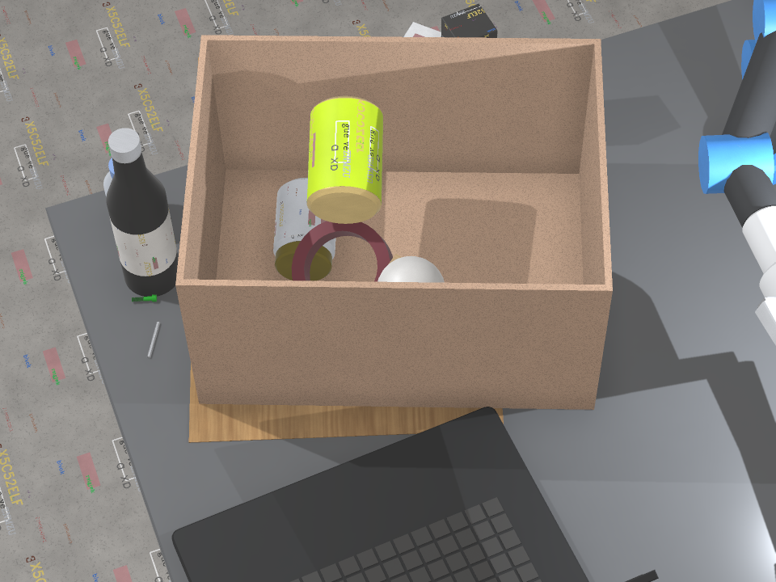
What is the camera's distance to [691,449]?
6.197 ft

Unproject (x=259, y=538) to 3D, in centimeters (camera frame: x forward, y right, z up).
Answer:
(182.8, -12.3, -23.9)

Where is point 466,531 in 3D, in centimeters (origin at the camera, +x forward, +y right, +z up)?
(182.8, 7.5, -23.2)

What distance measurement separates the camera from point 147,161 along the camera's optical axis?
307.2 cm

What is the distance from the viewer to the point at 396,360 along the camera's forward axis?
72.59 inches

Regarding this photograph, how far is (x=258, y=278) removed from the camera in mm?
2003

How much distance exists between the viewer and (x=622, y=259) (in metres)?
2.015

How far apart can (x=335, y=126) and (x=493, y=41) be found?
7.06 inches

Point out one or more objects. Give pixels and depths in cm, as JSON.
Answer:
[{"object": "can", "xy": [345, 160], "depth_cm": 186.4}]

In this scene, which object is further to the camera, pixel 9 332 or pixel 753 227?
pixel 9 332

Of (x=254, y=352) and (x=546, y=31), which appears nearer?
(x=254, y=352)

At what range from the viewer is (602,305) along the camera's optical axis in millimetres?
1751

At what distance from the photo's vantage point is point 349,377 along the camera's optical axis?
1.873m

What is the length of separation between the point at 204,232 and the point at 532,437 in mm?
387

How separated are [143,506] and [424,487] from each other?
96.7cm

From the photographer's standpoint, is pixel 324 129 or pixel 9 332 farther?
pixel 9 332

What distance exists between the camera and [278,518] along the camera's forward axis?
184.0 cm

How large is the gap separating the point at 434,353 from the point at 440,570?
0.207m
